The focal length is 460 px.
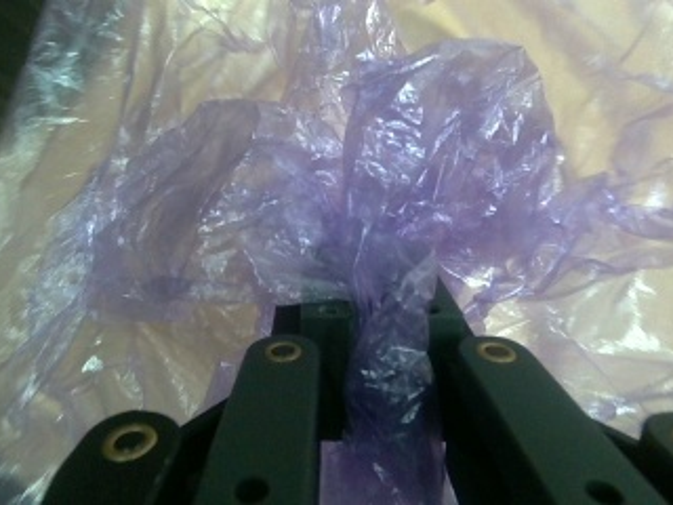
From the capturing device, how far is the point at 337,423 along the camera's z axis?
0.272 ft

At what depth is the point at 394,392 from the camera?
0.08 metres

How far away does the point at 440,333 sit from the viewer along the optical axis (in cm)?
7.8

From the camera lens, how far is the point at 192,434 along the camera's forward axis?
0.205ft

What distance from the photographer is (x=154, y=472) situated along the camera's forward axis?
2.08 inches

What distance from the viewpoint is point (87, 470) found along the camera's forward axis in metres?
0.05

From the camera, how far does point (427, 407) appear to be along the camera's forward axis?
0.08 meters

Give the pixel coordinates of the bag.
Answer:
(379, 221)
